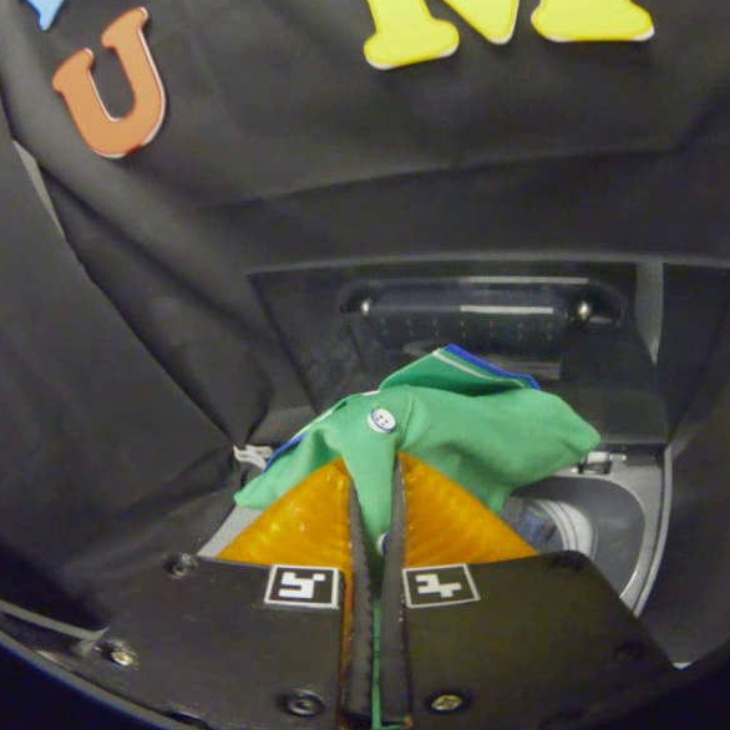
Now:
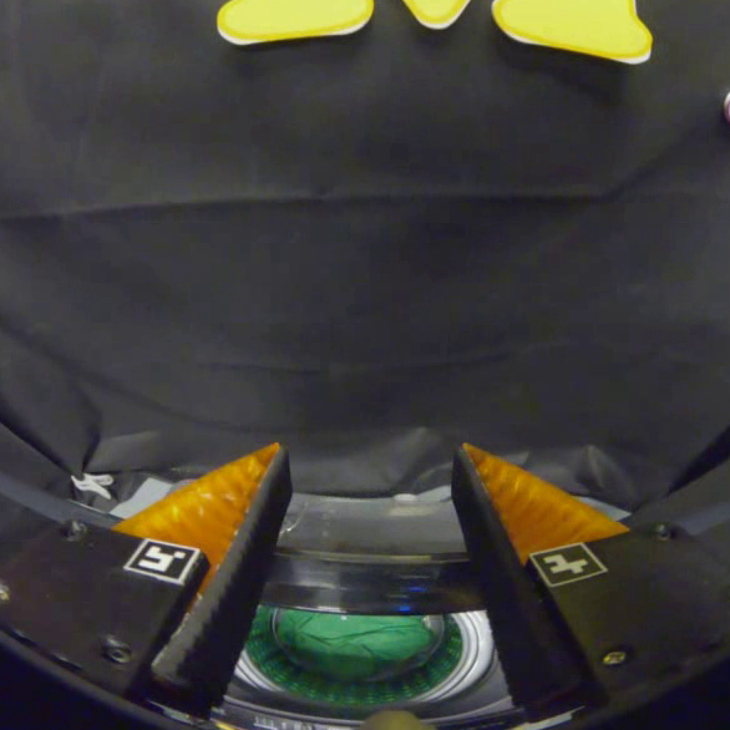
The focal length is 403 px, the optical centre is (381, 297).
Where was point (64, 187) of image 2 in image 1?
[267, 173]
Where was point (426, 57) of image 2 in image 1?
[501, 61]
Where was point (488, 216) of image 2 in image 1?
[576, 167]
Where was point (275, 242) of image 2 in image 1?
[431, 199]
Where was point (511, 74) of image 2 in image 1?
[563, 63]
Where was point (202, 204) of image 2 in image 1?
[376, 177]
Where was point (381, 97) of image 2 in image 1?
[482, 94]
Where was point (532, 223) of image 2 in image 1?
[610, 170]
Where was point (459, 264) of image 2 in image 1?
[564, 207]
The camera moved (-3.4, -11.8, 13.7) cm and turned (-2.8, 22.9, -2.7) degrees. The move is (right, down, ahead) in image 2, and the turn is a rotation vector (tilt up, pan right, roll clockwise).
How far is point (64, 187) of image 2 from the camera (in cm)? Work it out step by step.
In image 1: (267, 173)
Lens distortion: too large to triangulate
Depth ≈ 29.4 cm
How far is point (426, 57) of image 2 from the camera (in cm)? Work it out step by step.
In image 1: (501, 61)
Lens distortion: too large to triangulate
Depth ≈ 25.4 cm
